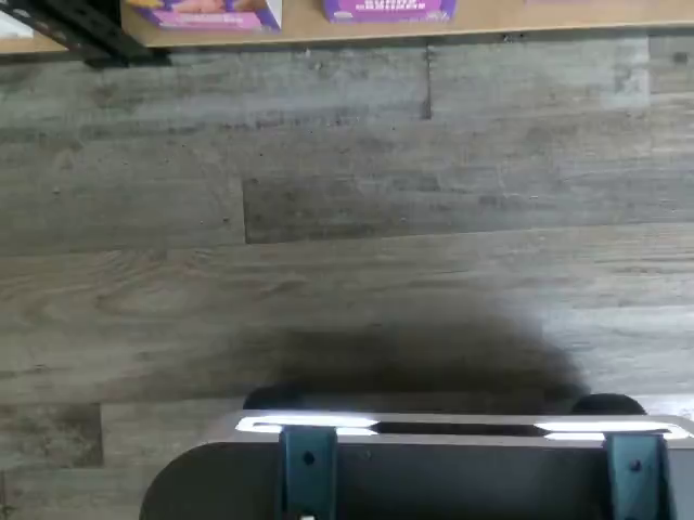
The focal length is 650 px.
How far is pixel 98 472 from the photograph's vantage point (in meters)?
0.848

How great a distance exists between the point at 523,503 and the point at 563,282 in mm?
378

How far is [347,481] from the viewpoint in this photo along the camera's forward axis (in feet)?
1.633

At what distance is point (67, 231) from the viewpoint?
83.8cm

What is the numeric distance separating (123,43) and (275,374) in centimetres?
42.6

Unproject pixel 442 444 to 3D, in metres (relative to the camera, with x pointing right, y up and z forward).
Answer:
(0.066, -0.131, 0.496)

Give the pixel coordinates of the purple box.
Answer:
(207,12)

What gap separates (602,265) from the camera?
2.641ft

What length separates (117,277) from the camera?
0.838 m

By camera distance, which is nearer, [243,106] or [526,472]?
[526,472]

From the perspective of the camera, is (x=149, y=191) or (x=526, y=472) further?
(x=149, y=191)

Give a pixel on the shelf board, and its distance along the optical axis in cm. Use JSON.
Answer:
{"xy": [487, 23], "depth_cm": 73.2}

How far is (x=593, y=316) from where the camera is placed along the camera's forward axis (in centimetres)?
80.8

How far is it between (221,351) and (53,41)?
1.360 ft

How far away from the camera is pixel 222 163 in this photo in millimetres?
824

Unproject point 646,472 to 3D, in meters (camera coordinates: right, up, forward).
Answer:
(0.205, -0.142, 0.464)

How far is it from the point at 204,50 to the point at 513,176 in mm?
414

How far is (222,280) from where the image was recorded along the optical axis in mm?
831
